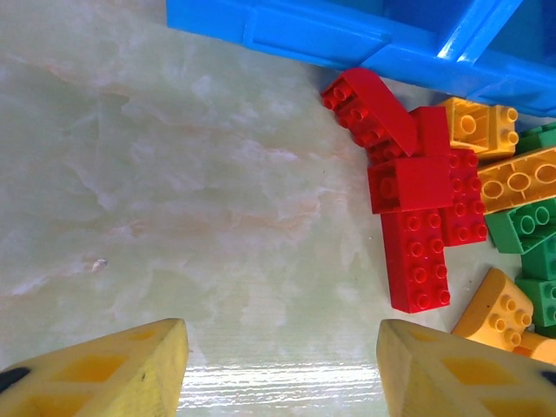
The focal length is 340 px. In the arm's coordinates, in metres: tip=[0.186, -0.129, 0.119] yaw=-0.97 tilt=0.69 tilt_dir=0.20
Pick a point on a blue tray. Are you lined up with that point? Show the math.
Blue tray: pixel (485, 51)
Where the gripper would land if lowered straight down: (224, 279)
Offset right in the picture ≈ 0.136 m
Offset up in the picture ≈ 0.133 m
Picture right, in the arm's axes = (cos(yaw), sin(yaw)) = (cos(-0.97), sin(-0.97)) = (0.565, -0.825)
Picture up, in the arm's axes = (-sin(yaw), cos(yaw)) = (0.825, 0.565)
Move = offset right · picture right + offset up · picture up = 0.136 · (0.565, -0.825) + 0.133 · (0.825, 0.565) = (0.187, -0.037) m
Target = tip + move = (0.186, -0.129) + (0.187, -0.037) = (0.373, -0.166) m
Length of the move = √(0.187² + (-0.037)²) = 0.191 m
Lined up (within 0.02 m)? 0.191 ≥ 0.02, so no
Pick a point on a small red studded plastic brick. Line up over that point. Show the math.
Small red studded plastic brick: pixel (404, 184)
Where the gripper would land if lowered straight down: (224, 279)
Offset right in the picture ≈ 0.099 m
Offset up in the picture ≈ 0.057 m
Picture right, in the arm's axes = (cos(yaw), sin(yaw)) = (cos(-0.97), sin(-0.97)) = (0.565, -0.825)
Picture up, in the arm's axes = (-sin(yaw), cos(yaw)) = (0.825, 0.565)
Move = offset right · picture right + offset up · picture up = 0.099 · (0.565, -0.825) + 0.057 · (0.825, 0.565) = (0.103, -0.049) m
Target = tip + move = (0.186, -0.129) + (0.103, -0.049) = (0.289, -0.178) m
Length of the move = √(0.103² + (-0.049)²) = 0.114 m
Lined up before moving (within 0.02 m)? 0.114 ≥ 0.02, so no
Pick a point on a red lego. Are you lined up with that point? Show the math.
Red lego: pixel (413, 245)
Where the gripper would land if lowered straight down: (224, 279)
Offset right in the picture ≈ 0.113 m
Offset up in the picture ≈ 0.022 m
Picture right, in the arm's axes = (cos(yaw), sin(yaw)) = (cos(-0.97), sin(-0.97)) = (0.565, -0.825)
Picture up, in the arm's axes = (-sin(yaw), cos(yaw)) = (0.825, 0.565)
Move = offset right · picture right + offset up · picture up = 0.113 · (0.565, -0.825) + 0.022 · (0.825, 0.565) = (0.082, -0.081) m
Target = tip + move = (0.186, -0.129) + (0.082, -0.081) = (0.268, -0.210) m
Length of the move = √(0.082² + (-0.081)²) = 0.115 m
Lined up (within 0.02 m)? 0.115 ≥ 0.02, so no
